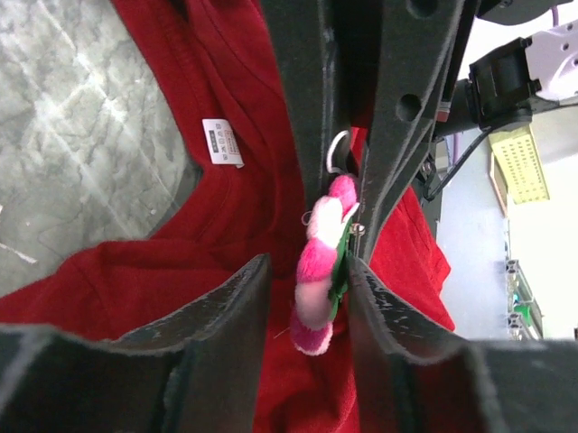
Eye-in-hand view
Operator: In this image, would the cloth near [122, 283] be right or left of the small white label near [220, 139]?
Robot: left
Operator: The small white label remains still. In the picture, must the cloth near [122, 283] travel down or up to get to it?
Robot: up
